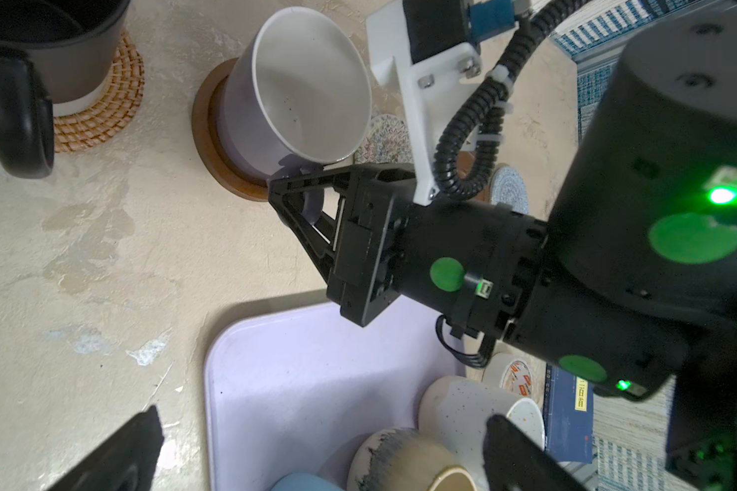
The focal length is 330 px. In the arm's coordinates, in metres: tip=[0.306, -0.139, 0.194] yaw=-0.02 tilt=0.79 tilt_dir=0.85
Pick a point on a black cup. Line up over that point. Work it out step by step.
Black cup: at (22, 20)
Where the gripper would land: (180, 342)
Error right in the picture ≈ -0.098 m
Error up in the picture ≈ 0.185 m
Picture right, in the arm's axes = (cos(yaw), sin(yaw)) = (cos(-0.02), sin(-0.02)) = (1.000, -0.020)
Picture up, in the arm's axes = (-sin(yaw), cos(yaw)) = (0.020, 1.000)
Move = error right · picture right + error up · picture up = -0.098 · (1.000, -0.020) + 0.185 · (0.020, 1.000) = (-0.094, 0.187) m
New position = tip + move = (0.306, -0.139) + (-0.094, 0.187) = (0.212, 0.048) m
Distance to move = √((-0.094)² + 0.187²) = 0.209 m
Lined up before moving (within 0.02 m)? 0.209 ≥ 0.02, so no
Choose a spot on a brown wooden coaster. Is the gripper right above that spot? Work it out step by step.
Brown wooden coaster: at (241, 185)
Where the gripper would land: (180, 342)
Error right in the picture ≈ 0.038 m
Error up in the picture ≈ 0.112 m
Picture right, in the arm's axes = (cos(yaw), sin(yaw)) = (cos(-0.02), sin(-0.02)) = (1.000, -0.020)
Picture up, in the arm's axes = (-sin(yaw), cos(yaw)) = (0.020, 1.000)
Move = error right · picture right + error up · picture up = 0.038 · (1.000, -0.020) + 0.112 · (0.020, 1.000) = (0.040, 0.111) m
New position = tip + move = (0.306, -0.139) + (0.040, 0.111) = (0.346, -0.028) m
Distance to move = √(0.040² + 0.111²) = 0.118 m
Lined up (within 0.02 m)? 0.118 ≥ 0.02, so no
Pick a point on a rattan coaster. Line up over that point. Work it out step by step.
Rattan coaster: at (82, 130)
Where the gripper would land: (180, 342)
Error right in the picture ≈ -0.066 m
Error up in the picture ≈ 0.131 m
Picture right, in the arm's axes = (cos(yaw), sin(yaw)) = (cos(-0.02), sin(-0.02)) = (1.000, -0.020)
Picture up, in the arm's axes = (-sin(yaw), cos(yaw)) = (0.020, 1.000)
Move = error right · picture right + error up · picture up = -0.066 · (1.000, -0.020) + 0.131 · (0.020, 1.000) = (-0.063, 0.132) m
New position = tip + move = (0.306, -0.139) + (-0.063, 0.132) = (0.243, -0.007) m
Distance to move = √((-0.063)² + 0.132²) = 0.146 m
Lined up before moving (within 0.02 m)? 0.146 ≥ 0.02, so no
